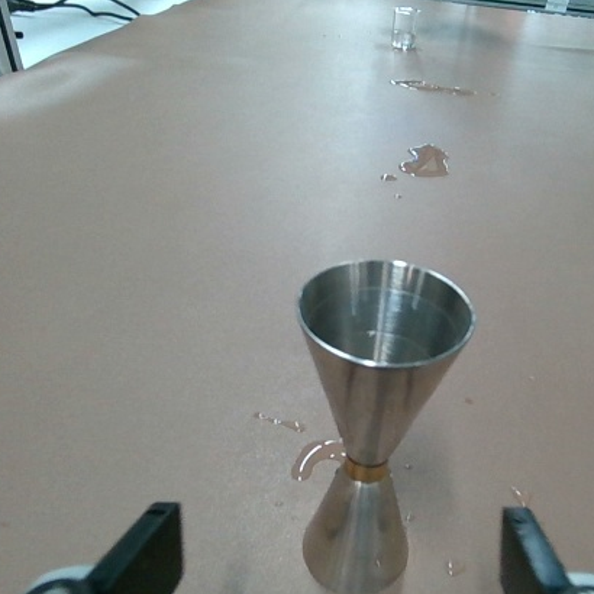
fingertip-to-metal jigger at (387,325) lateral offset: right by 0.5 in
up-down alignment to the metal jigger, tool frame: up by 2.4 in
